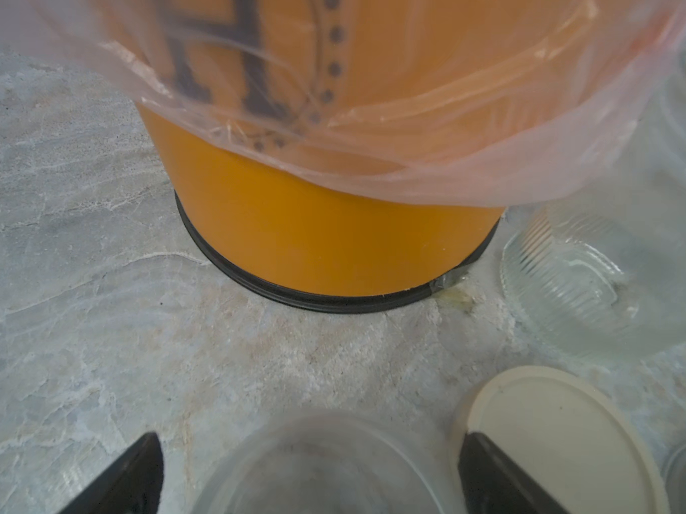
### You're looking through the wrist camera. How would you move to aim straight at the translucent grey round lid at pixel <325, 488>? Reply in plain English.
To face the translucent grey round lid at pixel <325, 488> head-on, the hand should translate 0.2 centimetres right and 6.6 centimetres down.

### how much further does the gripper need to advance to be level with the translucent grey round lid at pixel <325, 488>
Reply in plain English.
Only counting the approach direction, the translucent grey round lid at pixel <325, 488> is forward of the fingertip plane by 3.0 centimetres.

